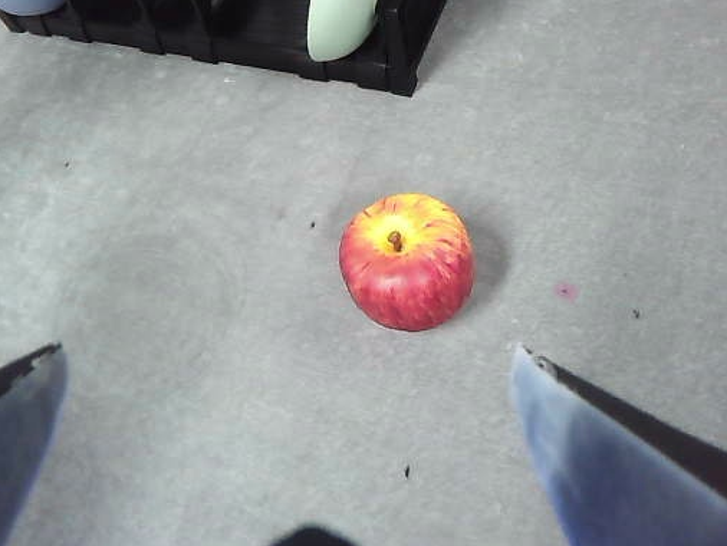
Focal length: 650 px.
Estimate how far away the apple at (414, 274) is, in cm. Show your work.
Physical size ≈ 7.3 cm
Edge pixels: (378, 202), (439, 324)
Size in the image = √((439 - 378)² + (324 - 202)²) = 136 px
Depth = focal length · physical size / size in the image = 650 · 7.3 / 136 = 34.9 cm
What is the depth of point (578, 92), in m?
0.423
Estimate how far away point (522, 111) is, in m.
0.427
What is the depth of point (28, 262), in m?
0.471
